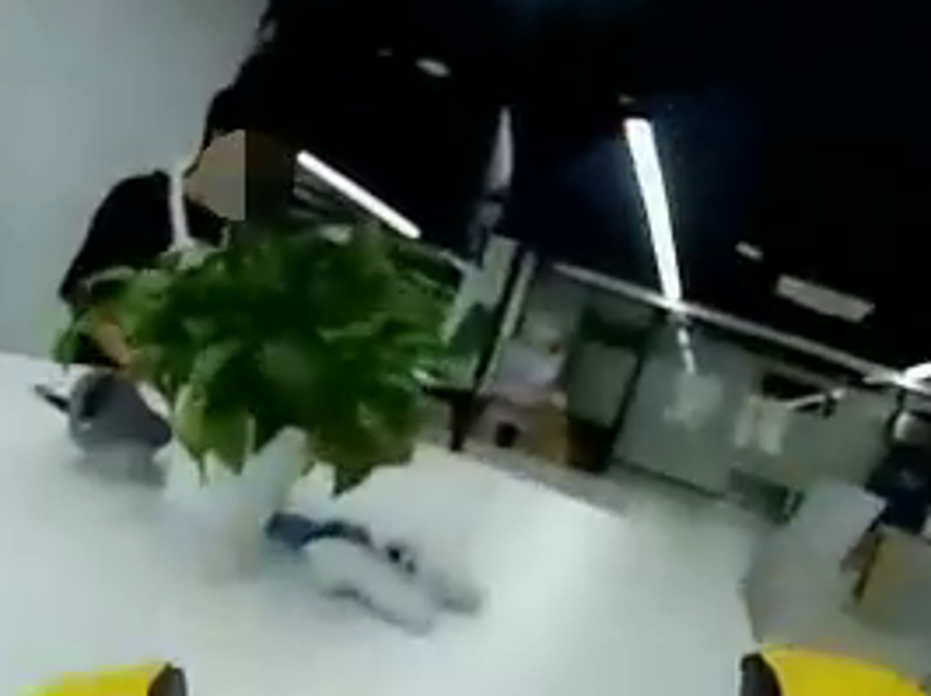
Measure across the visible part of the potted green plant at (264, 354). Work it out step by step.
Real span: about 22.8 cm
Endpoints: (221, 251), (310, 464)
Apparent span = sqrt((310 - 221)^2 + (464 - 251)^2) = 231 px
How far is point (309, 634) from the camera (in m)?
0.556
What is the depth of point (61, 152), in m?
2.754
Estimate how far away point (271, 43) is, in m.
4.134
